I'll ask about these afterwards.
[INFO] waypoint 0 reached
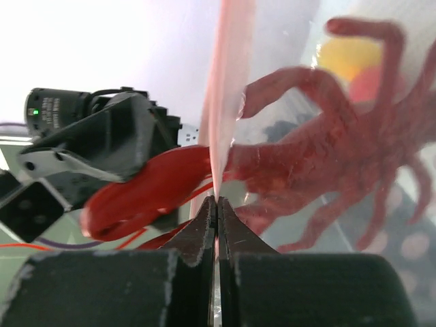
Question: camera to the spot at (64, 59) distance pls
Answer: roughly 0.731m

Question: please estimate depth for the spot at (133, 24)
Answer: roughly 0.698m

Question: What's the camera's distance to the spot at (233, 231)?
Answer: roughly 0.088m

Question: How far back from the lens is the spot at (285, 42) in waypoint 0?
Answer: roughly 0.784m

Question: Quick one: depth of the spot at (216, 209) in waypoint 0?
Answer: roughly 0.114m

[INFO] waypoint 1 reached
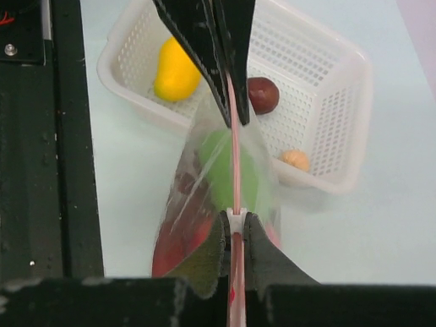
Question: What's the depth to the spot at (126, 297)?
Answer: roughly 0.034m

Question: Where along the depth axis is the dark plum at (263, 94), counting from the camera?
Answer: roughly 0.475m

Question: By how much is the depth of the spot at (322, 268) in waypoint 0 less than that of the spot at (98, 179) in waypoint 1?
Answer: 0.401m

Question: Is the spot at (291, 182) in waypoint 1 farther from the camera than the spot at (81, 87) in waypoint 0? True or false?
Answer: false

